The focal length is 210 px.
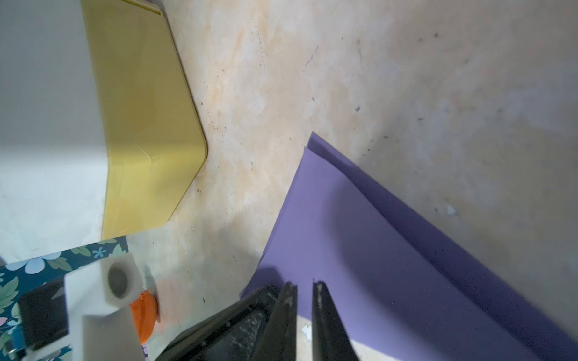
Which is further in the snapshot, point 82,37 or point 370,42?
point 82,37

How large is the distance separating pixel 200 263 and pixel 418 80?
274mm

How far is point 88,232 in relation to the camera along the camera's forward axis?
9.81 inches

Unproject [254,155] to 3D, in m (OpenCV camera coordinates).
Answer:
(-0.026, -0.019, 0.167)

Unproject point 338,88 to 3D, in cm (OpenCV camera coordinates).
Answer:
(2.6, -4.5, 10.9)

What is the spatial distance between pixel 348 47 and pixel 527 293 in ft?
0.375

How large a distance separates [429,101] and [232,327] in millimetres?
149

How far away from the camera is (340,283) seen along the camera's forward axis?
119 mm

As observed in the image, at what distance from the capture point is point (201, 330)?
0.440 ft

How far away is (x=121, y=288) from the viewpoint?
131 mm

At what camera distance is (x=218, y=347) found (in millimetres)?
118

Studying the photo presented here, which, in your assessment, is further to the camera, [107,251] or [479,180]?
[107,251]

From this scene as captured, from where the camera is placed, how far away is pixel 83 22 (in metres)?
0.193

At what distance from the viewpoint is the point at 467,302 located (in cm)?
7.9

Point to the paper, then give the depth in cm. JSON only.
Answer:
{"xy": [379, 250], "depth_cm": 10.1}

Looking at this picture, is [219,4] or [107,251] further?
[107,251]

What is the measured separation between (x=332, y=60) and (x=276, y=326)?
0.114 m

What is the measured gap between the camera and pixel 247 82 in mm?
163
